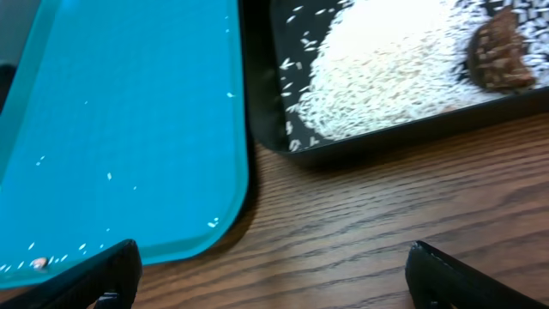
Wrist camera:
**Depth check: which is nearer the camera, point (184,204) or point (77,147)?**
Point (184,204)

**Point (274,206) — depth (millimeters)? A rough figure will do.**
174 millimetres

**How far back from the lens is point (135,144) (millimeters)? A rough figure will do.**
235 millimetres

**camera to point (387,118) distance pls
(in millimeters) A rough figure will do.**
165 millimetres

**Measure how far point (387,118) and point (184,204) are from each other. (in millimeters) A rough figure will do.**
145 millimetres

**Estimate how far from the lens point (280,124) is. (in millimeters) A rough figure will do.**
190 millimetres

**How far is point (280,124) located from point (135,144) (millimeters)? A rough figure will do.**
130 millimetres

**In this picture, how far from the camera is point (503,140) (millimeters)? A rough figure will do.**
142 millimetres

